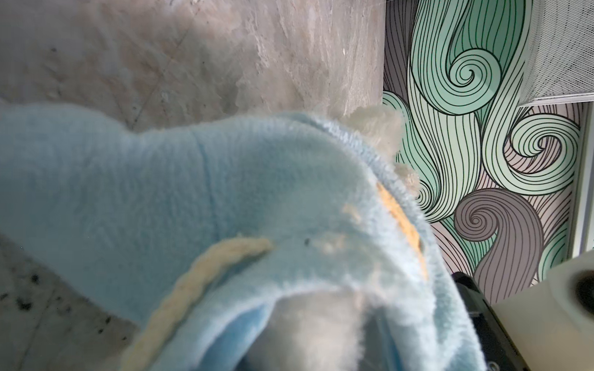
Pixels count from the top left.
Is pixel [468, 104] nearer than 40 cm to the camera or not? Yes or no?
no

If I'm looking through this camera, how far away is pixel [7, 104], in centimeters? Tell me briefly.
The camera is separated from pixel [7, 104] by 7.1 cm.

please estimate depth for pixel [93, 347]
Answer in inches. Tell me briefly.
Pixel [93, 347] appears at a camera distance of 3.5 in.

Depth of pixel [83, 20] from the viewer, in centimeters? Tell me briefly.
From the lens, pixel [83, 20] is about 8.6 cm away.

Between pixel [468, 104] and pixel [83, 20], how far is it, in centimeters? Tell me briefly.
Measured point to point, pixel [83, 20] and pixel [468, 104] are 72.5 cm apart.

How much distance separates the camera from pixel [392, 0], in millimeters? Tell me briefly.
Along the camera's viewing axis, pixel [392, 0] is 663 mm out.

